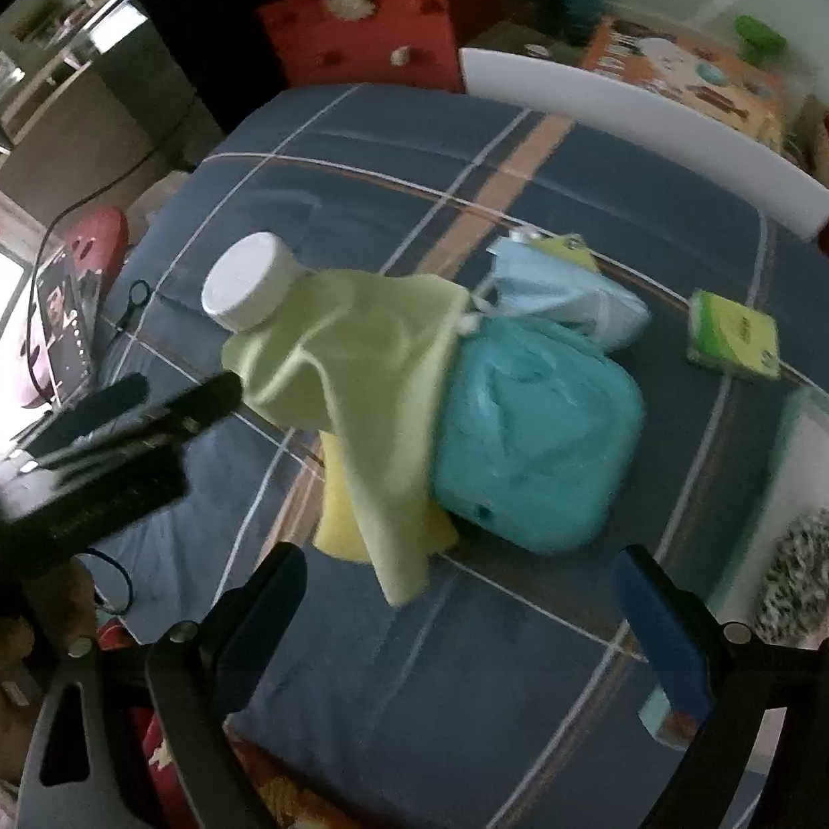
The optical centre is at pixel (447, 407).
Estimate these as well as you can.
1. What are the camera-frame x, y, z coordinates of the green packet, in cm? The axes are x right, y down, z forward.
(17.5, -5.7, 21.0)
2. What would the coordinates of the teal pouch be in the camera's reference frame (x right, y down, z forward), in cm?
(3.0, 0.5, 14.9)
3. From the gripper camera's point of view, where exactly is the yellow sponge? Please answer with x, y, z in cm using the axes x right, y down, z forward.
(-5.9, 4.5, 20.7)
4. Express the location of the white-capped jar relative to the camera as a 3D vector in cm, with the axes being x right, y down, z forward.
(-9.1, -6.4, 16.2)
